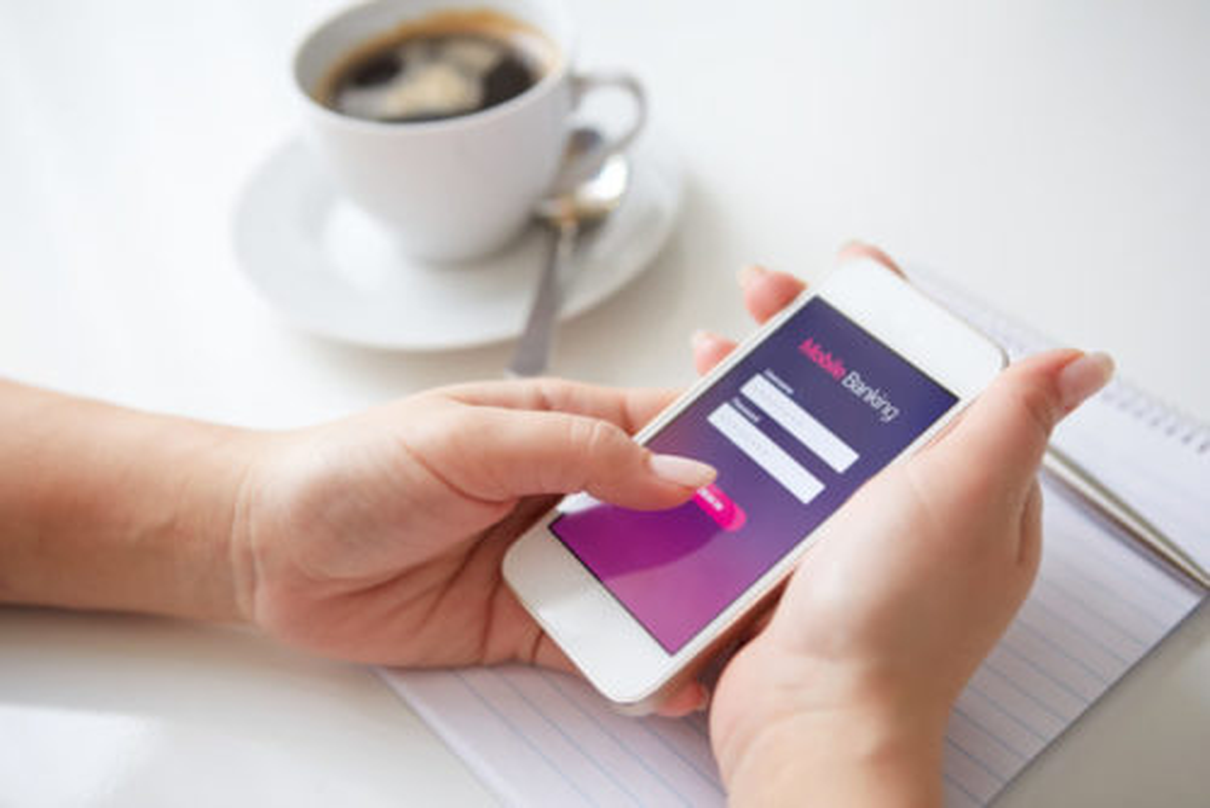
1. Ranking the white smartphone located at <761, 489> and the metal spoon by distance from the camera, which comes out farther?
Farther: the metal spoon
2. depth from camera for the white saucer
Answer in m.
The white saucer sits about 0.479 m away.
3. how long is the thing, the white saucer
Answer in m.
0.131 m, roughly.
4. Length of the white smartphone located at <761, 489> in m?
About 0.122 m.
